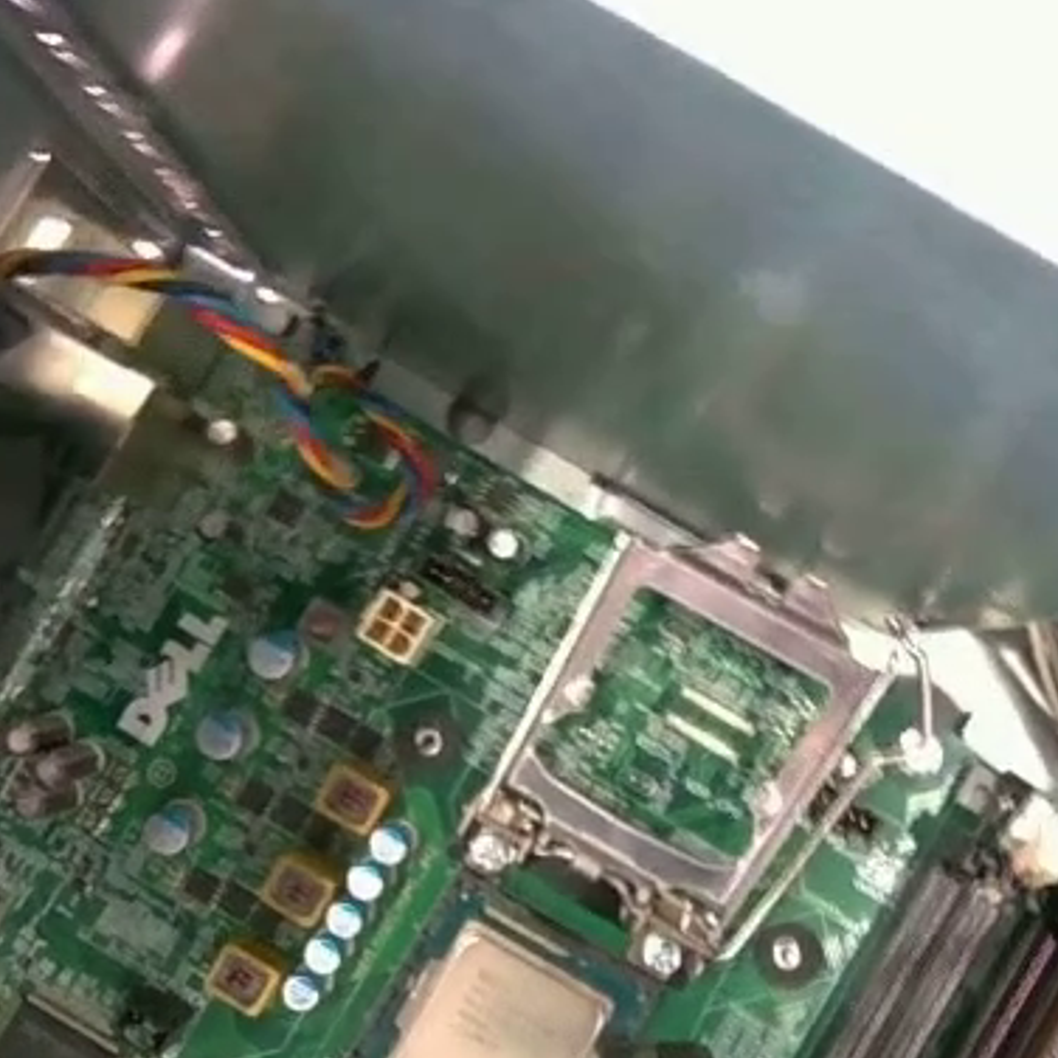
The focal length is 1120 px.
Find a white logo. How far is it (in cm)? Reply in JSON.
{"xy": [181, 659], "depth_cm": 20.2}
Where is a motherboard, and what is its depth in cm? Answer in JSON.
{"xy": [324, 828], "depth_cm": 20.0}
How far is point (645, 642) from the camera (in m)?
0.203
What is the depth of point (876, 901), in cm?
20.1
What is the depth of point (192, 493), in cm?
20.4
